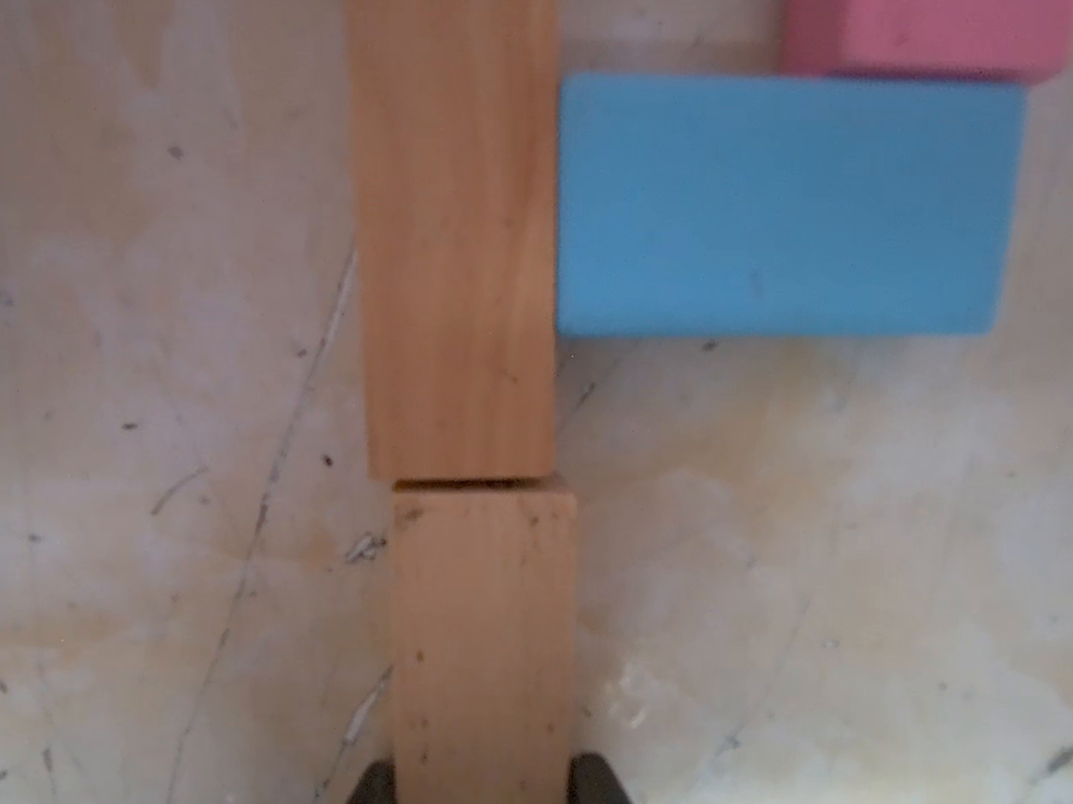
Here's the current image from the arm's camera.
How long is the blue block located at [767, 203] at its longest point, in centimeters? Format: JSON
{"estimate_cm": 5.7}
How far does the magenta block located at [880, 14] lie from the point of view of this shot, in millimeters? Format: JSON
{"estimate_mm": 67}
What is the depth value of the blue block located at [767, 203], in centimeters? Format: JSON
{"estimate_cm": 7.0}
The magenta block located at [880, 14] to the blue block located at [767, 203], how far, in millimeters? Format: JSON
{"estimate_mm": 23}
